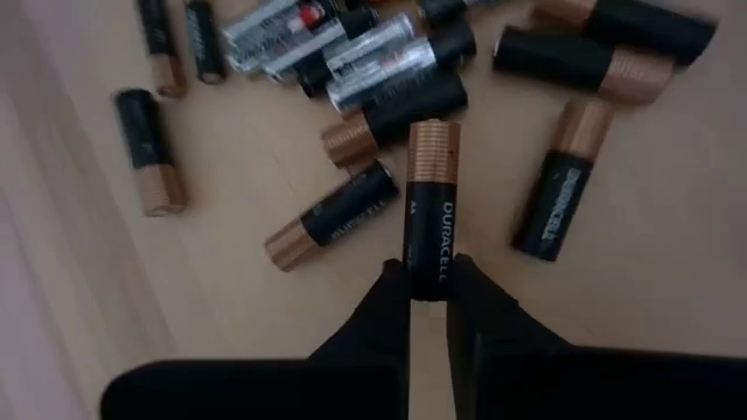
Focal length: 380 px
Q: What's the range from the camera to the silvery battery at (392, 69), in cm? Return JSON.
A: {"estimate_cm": 12.4}
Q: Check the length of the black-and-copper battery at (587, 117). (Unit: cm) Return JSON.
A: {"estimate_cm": 4.8}
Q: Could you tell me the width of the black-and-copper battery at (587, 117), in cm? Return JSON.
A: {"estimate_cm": 1.3}
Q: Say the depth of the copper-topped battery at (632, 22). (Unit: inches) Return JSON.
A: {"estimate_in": 4.3}
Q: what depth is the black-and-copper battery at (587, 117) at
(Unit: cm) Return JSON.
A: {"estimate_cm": 11.0}
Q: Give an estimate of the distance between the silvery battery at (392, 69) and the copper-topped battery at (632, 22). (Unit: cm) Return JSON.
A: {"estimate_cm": 7.2}
